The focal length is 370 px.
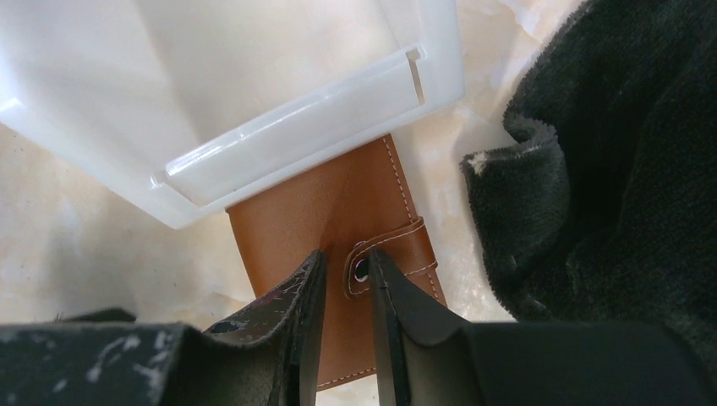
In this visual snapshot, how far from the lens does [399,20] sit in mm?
149

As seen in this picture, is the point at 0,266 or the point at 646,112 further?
the point at 0,266

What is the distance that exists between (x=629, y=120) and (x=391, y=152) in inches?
3.19

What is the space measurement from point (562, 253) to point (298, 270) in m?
0.092

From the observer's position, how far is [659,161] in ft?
0.320

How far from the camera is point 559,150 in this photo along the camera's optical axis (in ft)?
0.400

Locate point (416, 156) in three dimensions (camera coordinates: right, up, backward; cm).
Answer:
(2.4, 2.1, -15.5)

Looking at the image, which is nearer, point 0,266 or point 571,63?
point 571,63

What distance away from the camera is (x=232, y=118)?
159 mm

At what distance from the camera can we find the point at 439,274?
0.524 feet

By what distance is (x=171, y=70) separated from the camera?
15.9cm

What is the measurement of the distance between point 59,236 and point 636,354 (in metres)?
0.217

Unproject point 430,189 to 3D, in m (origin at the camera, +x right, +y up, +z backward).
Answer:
(0.031, 0.007, -0.156)

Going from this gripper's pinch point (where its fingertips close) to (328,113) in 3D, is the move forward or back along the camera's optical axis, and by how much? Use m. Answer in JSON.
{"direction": "back", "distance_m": 0.035}

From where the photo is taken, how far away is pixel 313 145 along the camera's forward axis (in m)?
0.123

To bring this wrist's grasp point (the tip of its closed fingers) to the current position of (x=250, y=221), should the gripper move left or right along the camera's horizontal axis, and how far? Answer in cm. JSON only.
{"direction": "left", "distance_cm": 4.1}

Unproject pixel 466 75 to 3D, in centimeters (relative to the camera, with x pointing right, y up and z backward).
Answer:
(4.4, 5.3, -15.0)

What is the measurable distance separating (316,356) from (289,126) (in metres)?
0.074

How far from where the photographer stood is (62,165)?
0.167 metres

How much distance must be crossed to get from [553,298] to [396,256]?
5.9 cm

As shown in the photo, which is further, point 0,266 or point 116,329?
point 0,266

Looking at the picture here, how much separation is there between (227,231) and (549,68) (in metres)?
0.150

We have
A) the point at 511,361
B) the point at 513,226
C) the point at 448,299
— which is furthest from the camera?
the point at 448,299

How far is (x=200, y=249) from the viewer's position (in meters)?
0.167

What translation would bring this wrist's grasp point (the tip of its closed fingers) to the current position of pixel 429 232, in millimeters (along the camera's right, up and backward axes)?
(35, 9, -9)

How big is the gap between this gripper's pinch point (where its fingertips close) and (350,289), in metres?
0.015

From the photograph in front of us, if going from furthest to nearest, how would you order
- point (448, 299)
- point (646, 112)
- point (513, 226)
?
point (448, 299), point (513, 226), point (646, 112)
